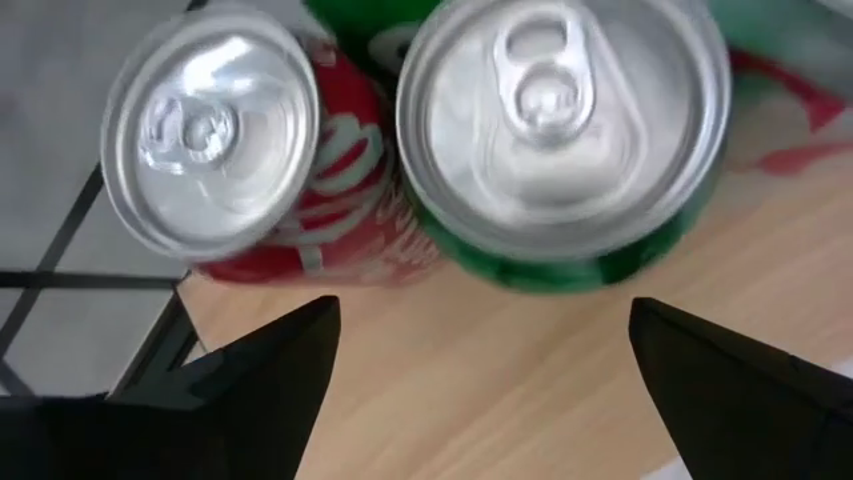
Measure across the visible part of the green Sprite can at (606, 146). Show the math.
Actual size ≈ 5.1 cm
Opposite edges: (400, 146), (720, 146)
Apparent size = 720 − 400 = 320 px
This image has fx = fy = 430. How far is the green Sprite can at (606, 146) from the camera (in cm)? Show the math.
Distance = focal length × actual size ÷ apparent size = 430 × 5.1 ÷ 320 = 6.9 cm
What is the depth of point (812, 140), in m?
0.08
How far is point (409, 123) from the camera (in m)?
0.08
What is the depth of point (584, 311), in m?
0.18
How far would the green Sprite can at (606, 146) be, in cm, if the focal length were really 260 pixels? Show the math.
Distance = focal length × actual size ÷ apparent size = 260 × 5.1 ÷ 320 = 4.1 cm
